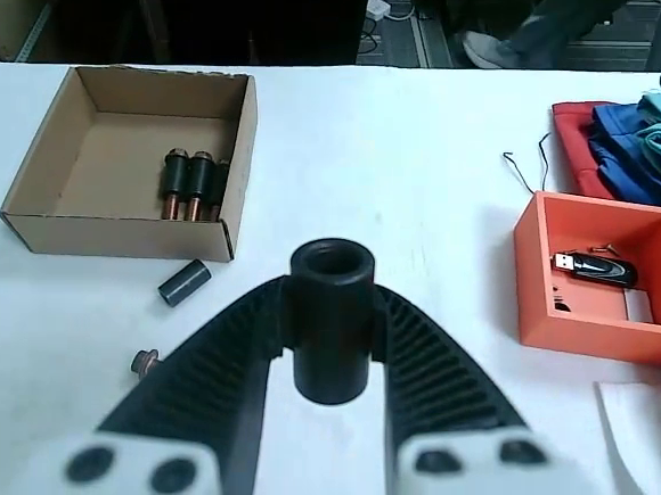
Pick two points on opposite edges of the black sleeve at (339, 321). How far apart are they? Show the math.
Physical size ≈ 2.3 cm
Opposite edges: (284, 321), (375, 321)
Size in the image = 375 - 284 = 91 px
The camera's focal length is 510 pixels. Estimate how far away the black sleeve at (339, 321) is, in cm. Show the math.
Depth = focal length · physical size / size in the image = 510 · 2.3 / 91 = 12.9 cm
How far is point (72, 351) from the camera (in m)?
0.34
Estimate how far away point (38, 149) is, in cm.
37.6
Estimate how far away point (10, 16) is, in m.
1.08
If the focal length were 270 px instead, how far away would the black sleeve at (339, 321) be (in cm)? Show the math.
Depth = focal length · physical size / size in the image = 270 · 2.3 / 91 = 6.8 cm
